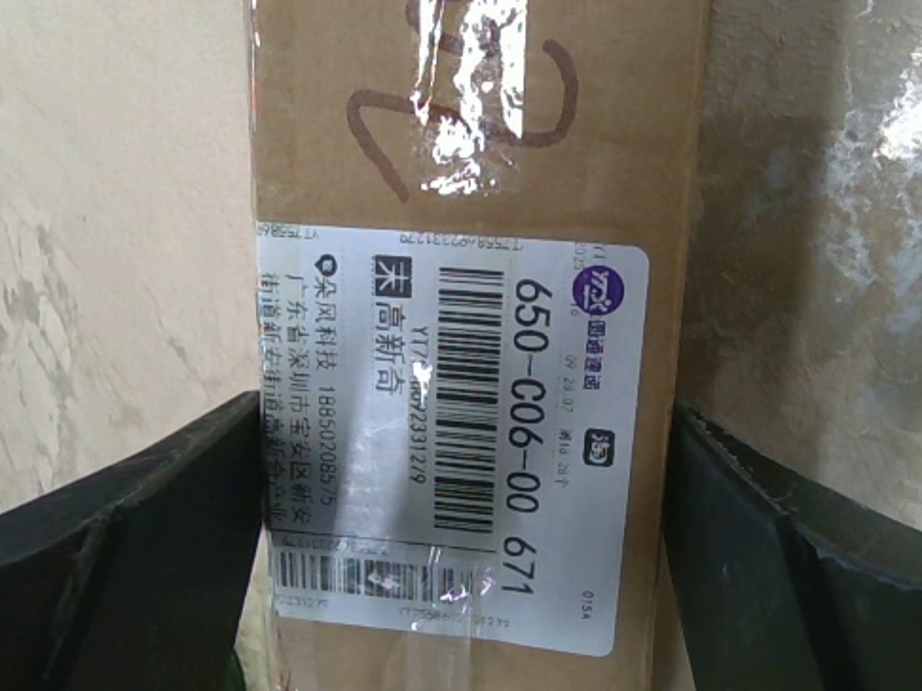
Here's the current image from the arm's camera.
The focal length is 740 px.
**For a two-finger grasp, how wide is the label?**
6.3 cm

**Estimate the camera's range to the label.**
12.3 cm

